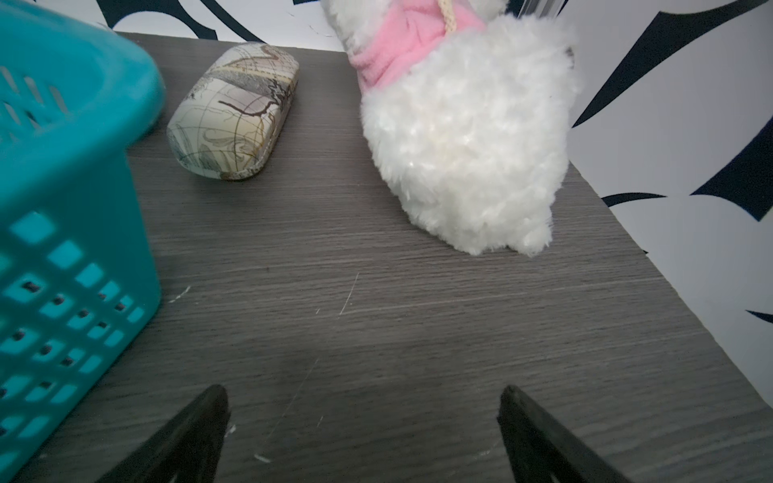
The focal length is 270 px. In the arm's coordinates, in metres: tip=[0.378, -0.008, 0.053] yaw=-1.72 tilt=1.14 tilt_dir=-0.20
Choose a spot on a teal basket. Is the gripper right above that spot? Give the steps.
Teal basket: at (81, 87)
Where the gripper would land: (365, 416)
Gap right in the picture ~ -0.098 m
Gap up in the picture ~ 0.068 m
Picture right, in the arm's axes = (cos(yaw), sin(yaw)) = (cos(-1.72), sin(-1.72)) = (-0.149, -0.989)
Picture up, in the arm's axes = (-sin(yaw), cos(yaw)) = (0.989, -0.149)
Move = gap right * picture right + gap up * picture up = -0.098 * (-0.149, -0.989) + 0.068 * (0.989, -0.149) = (0.082, 0.087) m
New position = tip + move = (0.378, -0.008) + (0.082, 0.087) = (0.460, 0.079) m
Distance to move = sqrt(0.082**2 + 0.087**2) = 0.120 m
Lined up (within 0.02 m)? 0.120 >= 0.02, so no
